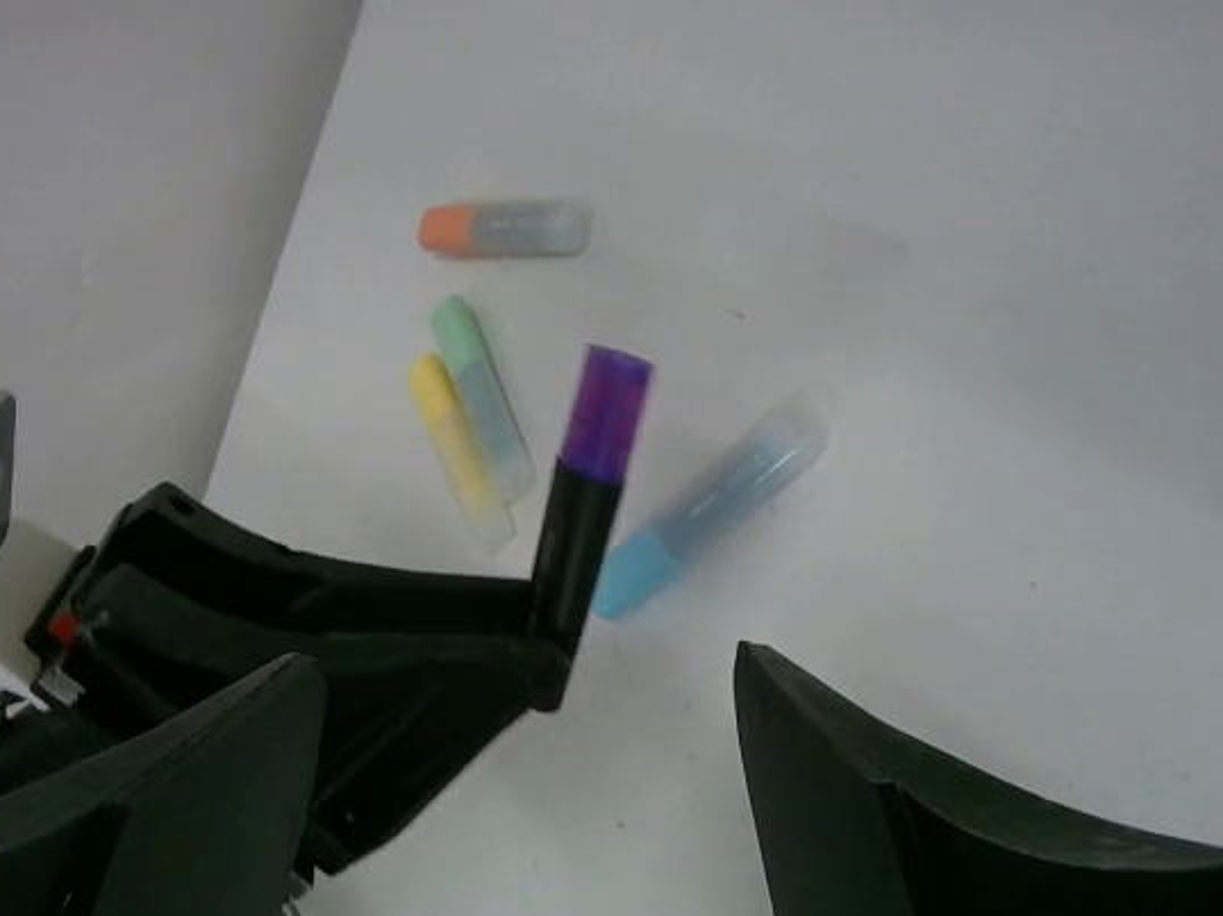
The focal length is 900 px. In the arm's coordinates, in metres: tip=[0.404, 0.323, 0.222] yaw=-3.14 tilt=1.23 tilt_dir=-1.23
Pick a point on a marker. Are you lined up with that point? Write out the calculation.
Marker: at (785, 444)
Going straight down, the gripper lands at: (962, 702)
Offset right in the image ≈ -0.053 m
Offset up in the image ≈ 0.097 m
Image right, in the arm's axes = (cos(yaw), sin(yaw)) = (cos(-3.14), sin(-3.14)) = (-1.000, -0.002)
Image up, in the arm's axes = (-sin(yaw), cos(yaw)) = (0.002, -1.000)
Move = offset right × image right + offset up × image up = -0.053 × (-1.000, -0.002) + 0.097 × (0.002, -1.000) = (0.053, -0.097) m
New position = tip + move = (0.404, 0.323) + (0.053, -0.097) = (0.457, 0.226) m
Distance to move = √(0.053² + (-0.097)²) = 0.111 m
Lined up (within 0.02 m)? 0.111 ≥ 0.02, so no
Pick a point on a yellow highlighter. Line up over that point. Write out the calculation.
Yellow highlighter: at (430, 380)
Going straight down, the gripper lands at: (962, 702)
Offset right in the image ≈ -0.244 m
Offset up in the image ≈ 0.176 m
Image right, in the arm's axes = (cos(yaw), sin(yaw)) = (cos(-3.14), sin(-3.14)) = (-1.000, -0.002)
Image up, in the arm's axes = (-sin(yaw), cos(yaw)) = (0.002, -1.000)
Move = offset right × image right + offset up × image up = -0.244 × (-1.000, -0.002) + 0.176 × (0.002, -1.000) = (0.244, -0.176) m
New position = tip + move = (0.404, 0.323) + (0.244, -0.176) = (0.648, 0.147) m
Distance to move = √(0.244² + (-0.176)²) = 0.301 m
Lined up to begin with (within 0.02 m)? 0.301 ≥ 0.02, so no
